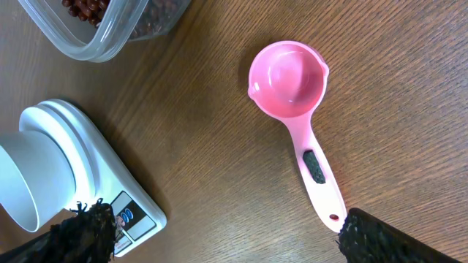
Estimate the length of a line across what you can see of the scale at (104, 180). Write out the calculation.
Actual span ≈ 21.0 cm
Opposite edges: (32, 107), (139, 243)
Apparent span = sqrt((139 - 32)^2 + (243 - 107)^2) = 173 px
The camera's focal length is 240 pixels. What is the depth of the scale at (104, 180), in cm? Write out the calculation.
Distance from the camera = focal length * actual span / apparent span = 240 * 21.0 / 173 = 29.1 cm
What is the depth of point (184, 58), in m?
0.20
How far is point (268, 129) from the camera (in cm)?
18.2
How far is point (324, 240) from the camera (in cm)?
18.8
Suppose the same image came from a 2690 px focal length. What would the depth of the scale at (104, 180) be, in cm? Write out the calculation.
Distance from the camera = focal length * actual span / apparent span = 2690 * 21.0 / 173 = 326.5 cm
